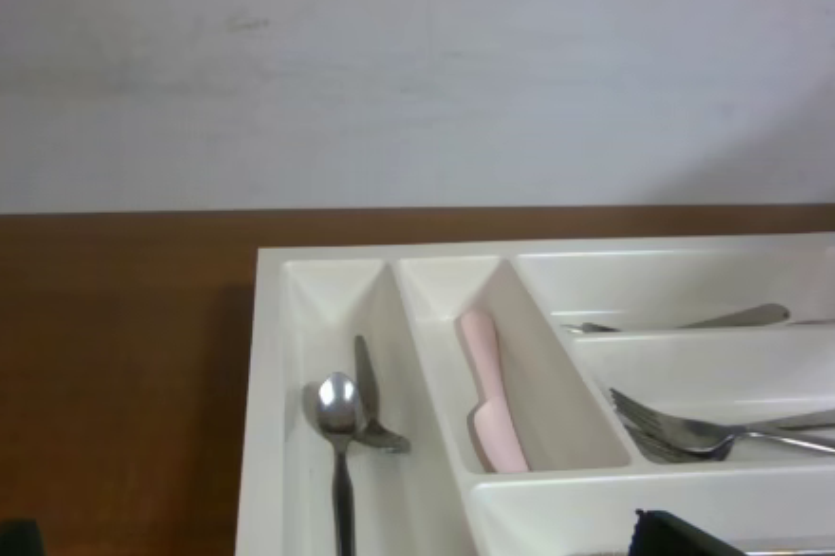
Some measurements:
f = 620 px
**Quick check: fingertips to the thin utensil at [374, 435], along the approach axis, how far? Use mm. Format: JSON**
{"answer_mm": 209}

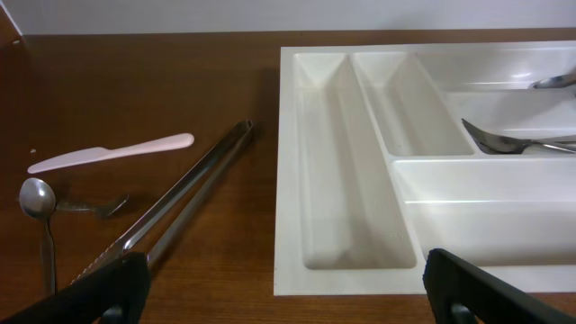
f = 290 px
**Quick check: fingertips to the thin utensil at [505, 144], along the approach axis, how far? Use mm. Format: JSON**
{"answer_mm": 229}

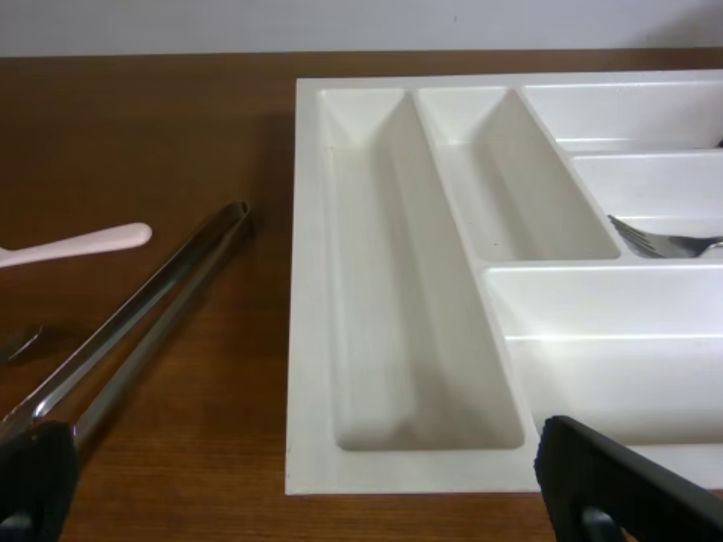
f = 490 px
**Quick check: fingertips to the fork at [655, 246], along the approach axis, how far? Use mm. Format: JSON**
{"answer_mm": 228}

